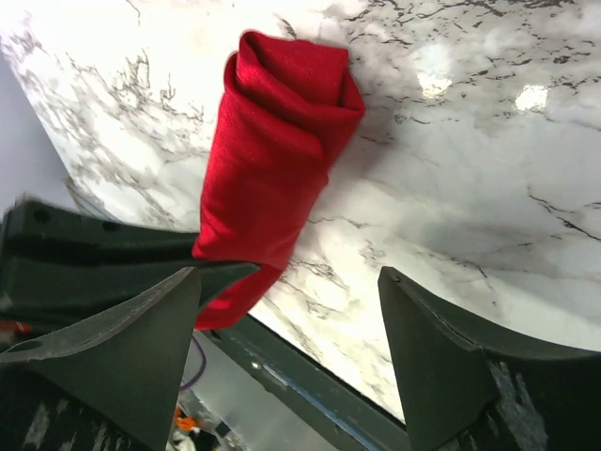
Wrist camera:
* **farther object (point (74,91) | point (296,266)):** Point (74,91)
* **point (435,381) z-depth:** 0.087 metres
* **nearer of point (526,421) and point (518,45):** Point (526,421)
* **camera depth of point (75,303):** 0.173 metres
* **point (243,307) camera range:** 0.243 metres
